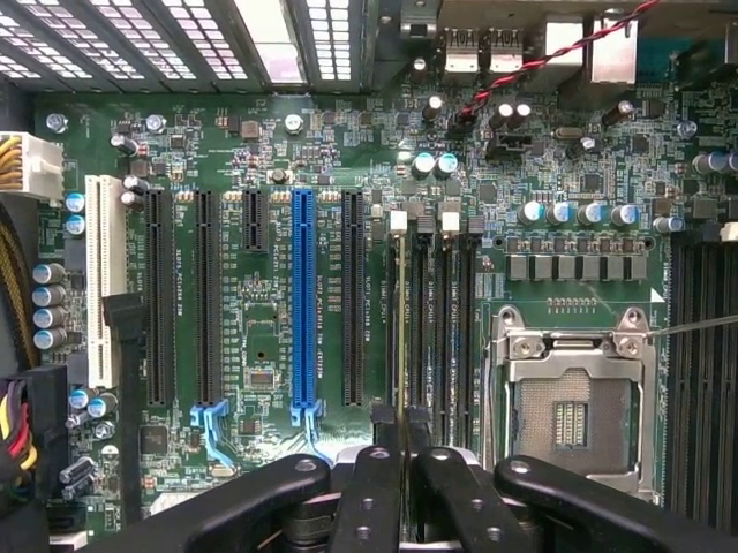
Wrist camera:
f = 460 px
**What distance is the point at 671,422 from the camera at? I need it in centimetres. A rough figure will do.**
20 centimetres

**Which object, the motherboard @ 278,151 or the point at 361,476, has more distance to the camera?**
The motherboard @ 278,151

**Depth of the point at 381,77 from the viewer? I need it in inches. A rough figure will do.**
8 inches

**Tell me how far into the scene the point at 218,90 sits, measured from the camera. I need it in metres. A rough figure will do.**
0.19 metres

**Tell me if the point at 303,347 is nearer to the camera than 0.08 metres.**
No

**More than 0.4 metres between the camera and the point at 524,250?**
No

